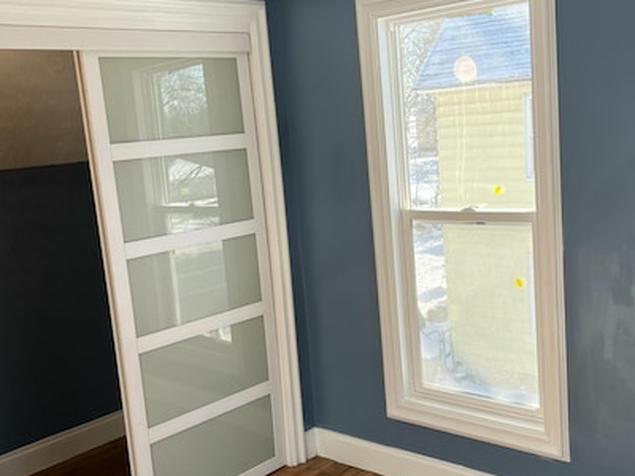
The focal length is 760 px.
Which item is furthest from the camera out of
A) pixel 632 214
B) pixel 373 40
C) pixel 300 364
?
pixel 300 364

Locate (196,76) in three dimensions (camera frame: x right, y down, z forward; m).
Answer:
(-0.52, -0.69, 3.33)

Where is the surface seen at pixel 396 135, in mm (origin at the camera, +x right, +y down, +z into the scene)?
(340, -441, 3294)

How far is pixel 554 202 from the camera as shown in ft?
9.10

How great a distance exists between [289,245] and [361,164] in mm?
580

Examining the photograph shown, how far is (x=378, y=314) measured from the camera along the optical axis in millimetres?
3463

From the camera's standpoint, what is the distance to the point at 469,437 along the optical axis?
3.23 m

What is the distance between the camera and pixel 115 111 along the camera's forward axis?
10.1 feet

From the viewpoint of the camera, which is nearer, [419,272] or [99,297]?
[419,272]

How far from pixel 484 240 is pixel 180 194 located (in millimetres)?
1299

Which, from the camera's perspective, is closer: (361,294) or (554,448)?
(554,448)

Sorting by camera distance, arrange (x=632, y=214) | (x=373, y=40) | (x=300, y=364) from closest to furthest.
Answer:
(x=632, y=214) → (x=373, y=40) → (x=300, y=364)

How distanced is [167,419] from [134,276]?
645mm

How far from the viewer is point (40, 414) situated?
4057 mm

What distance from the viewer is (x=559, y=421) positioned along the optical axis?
290 cm

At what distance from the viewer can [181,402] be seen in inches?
131

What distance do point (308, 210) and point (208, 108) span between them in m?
0.68

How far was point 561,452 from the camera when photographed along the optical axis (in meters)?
2.92

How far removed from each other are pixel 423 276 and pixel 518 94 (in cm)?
89

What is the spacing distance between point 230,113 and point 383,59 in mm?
734

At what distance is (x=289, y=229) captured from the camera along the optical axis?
3709mm

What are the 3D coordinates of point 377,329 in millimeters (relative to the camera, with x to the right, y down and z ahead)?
(274, 418, 3485)
